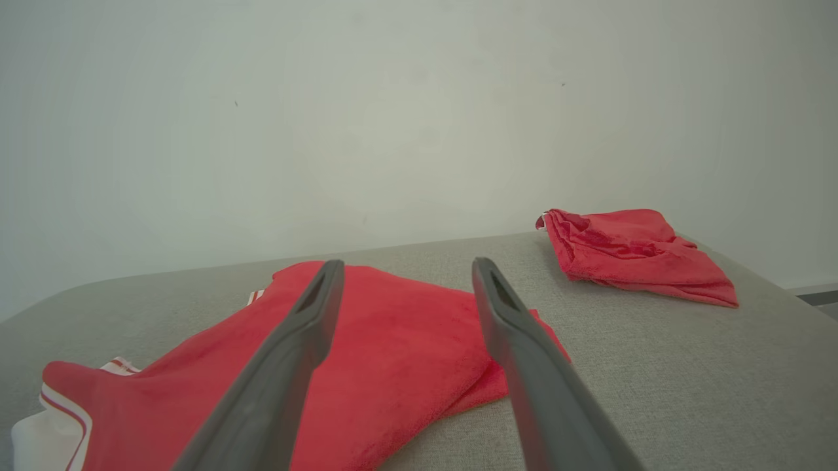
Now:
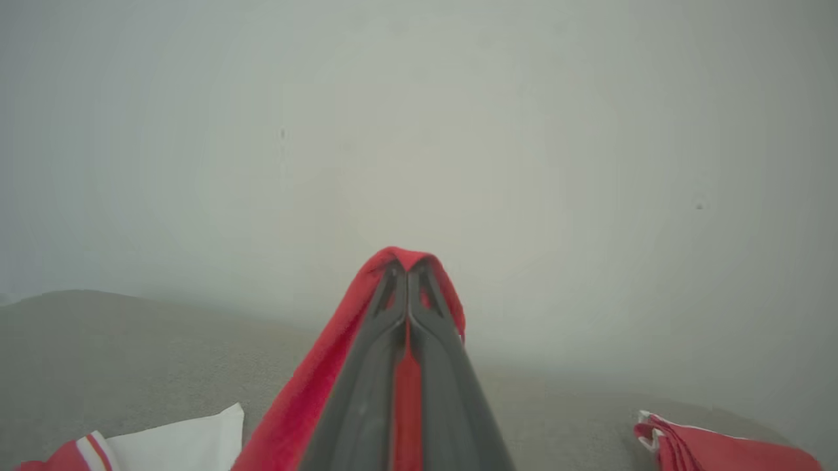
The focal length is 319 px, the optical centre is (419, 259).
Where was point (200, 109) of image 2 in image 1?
[142, 91]
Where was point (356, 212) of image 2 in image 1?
[299, 152]
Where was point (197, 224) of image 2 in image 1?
[160, 198]
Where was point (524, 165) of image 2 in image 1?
[420, 84]
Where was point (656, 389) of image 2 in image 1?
hidden
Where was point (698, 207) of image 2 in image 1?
[550, 90]
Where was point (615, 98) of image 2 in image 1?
[472, 19]
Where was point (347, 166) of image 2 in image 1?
[282, 114]
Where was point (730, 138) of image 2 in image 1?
[558, 33]
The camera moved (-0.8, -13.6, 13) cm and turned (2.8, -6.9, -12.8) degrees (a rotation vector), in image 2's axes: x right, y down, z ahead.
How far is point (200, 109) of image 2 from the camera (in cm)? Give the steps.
Match in image 1: (142, 91)
Lens distortion: too large to triangulate
Estimated depth ≈ 49.9 cm
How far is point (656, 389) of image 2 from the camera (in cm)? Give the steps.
Match in image 1: hidden, so can't triangulate
Estimated depth ≈ 48.6 cm
